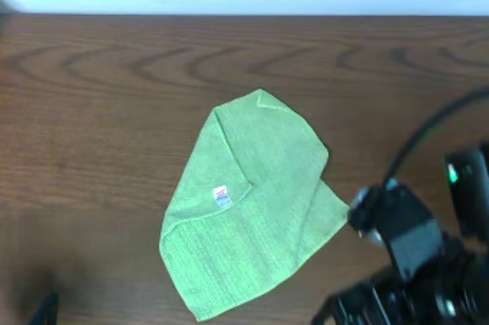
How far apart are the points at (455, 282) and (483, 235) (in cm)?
4.6
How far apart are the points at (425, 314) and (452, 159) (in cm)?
12.1
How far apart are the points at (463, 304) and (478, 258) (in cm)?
3.4
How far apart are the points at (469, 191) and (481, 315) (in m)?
0.087
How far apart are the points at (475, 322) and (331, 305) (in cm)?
10.4
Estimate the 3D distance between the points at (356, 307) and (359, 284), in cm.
1.8
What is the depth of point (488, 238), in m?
0.440
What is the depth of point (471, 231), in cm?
44.1
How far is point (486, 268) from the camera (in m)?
0.442
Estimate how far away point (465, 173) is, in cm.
43.7
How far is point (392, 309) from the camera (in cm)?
50.1
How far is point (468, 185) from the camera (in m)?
0.436
